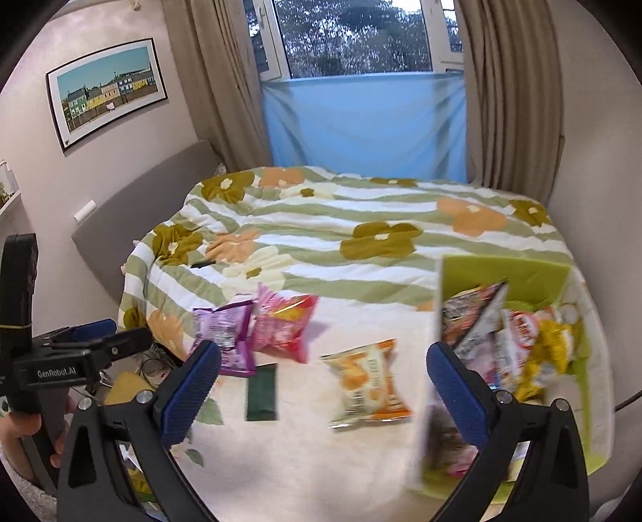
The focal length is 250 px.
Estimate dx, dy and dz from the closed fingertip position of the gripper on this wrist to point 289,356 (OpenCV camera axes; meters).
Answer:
(-0.052, 0.099, 0.257)

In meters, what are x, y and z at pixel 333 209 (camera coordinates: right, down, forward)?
(0.050, -0.272, 1.010)

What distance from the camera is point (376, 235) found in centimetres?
86.3

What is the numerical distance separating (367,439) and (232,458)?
195 millimetres

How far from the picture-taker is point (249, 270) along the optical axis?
34.87 inches

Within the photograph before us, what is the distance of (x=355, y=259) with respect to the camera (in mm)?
807

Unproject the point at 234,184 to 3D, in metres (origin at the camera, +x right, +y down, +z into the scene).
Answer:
(-0.462, -0.476, 1.189)

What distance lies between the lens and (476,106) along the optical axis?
2.597 feet

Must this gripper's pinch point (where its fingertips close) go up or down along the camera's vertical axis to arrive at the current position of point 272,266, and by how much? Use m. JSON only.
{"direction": "up", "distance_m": 0.063}

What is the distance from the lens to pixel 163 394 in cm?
6.9

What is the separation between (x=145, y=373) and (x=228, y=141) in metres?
1.509

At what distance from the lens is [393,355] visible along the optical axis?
356 millimetres

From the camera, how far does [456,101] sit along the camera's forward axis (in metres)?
0.949

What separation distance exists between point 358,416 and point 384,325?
17.1cm

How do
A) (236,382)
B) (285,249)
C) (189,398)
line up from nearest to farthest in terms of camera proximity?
(189,398), (236,382), (285,249)

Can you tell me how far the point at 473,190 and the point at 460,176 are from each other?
0.349m

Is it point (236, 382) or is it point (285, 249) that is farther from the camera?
point (285, 249)

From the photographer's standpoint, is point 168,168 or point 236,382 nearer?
point 236,382

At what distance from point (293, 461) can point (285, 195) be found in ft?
3.590

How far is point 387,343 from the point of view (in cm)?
33.7

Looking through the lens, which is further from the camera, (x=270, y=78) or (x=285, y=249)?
(x=270, y=78)

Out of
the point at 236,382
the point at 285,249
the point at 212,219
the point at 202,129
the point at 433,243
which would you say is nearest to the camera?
the point at 236,382

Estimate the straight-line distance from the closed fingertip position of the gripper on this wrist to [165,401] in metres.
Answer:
0.085

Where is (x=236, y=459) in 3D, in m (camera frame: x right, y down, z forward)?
(-0.121, 0.266, 0.263)

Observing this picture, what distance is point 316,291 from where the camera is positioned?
2.445 ft

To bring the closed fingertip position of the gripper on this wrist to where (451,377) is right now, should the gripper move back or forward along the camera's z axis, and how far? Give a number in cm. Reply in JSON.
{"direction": "back", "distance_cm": 4.3}

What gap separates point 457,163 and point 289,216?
1.057 metres
